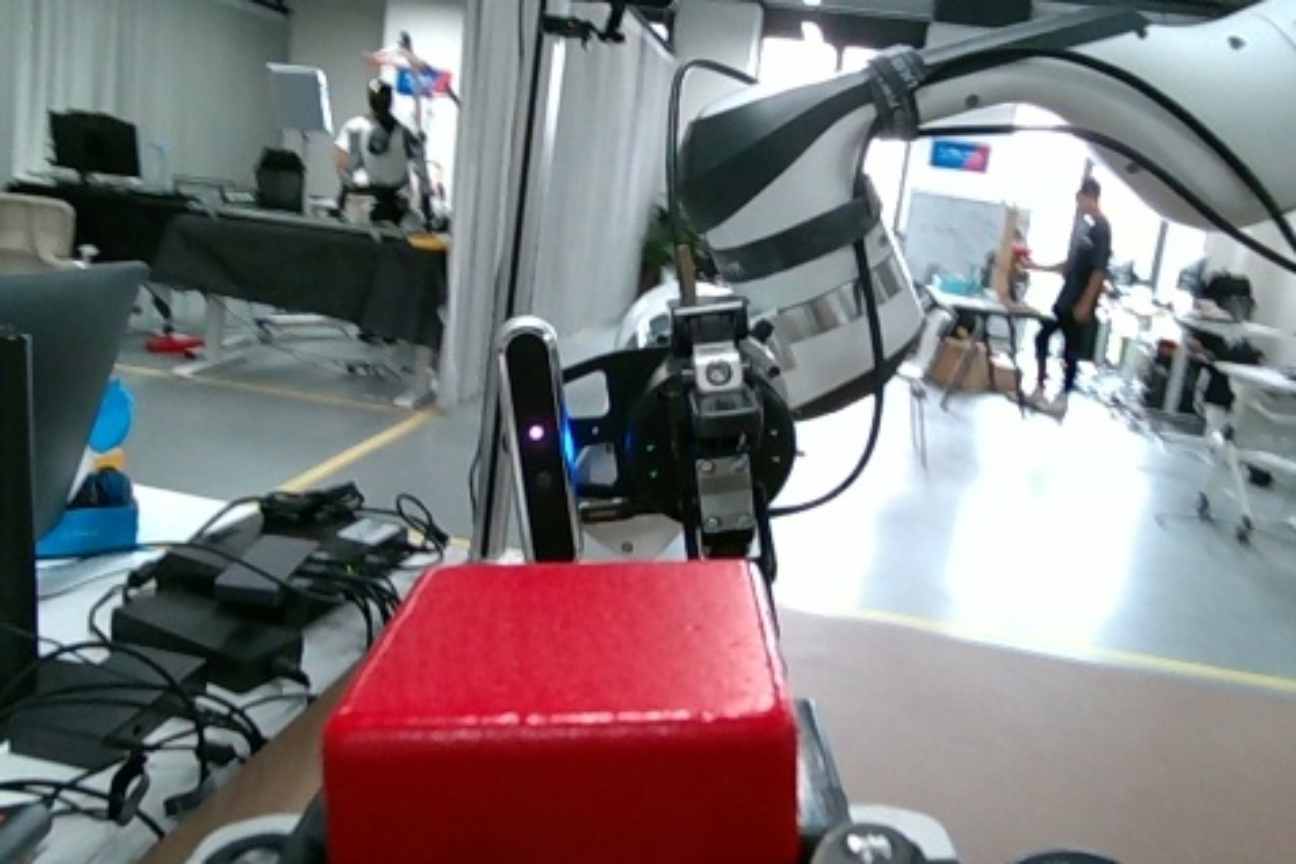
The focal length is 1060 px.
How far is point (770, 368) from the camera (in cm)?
49.7
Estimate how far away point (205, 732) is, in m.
0.88
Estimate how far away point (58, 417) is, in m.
1.06
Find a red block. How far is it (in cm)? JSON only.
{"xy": [563, 740], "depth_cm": 10.8}
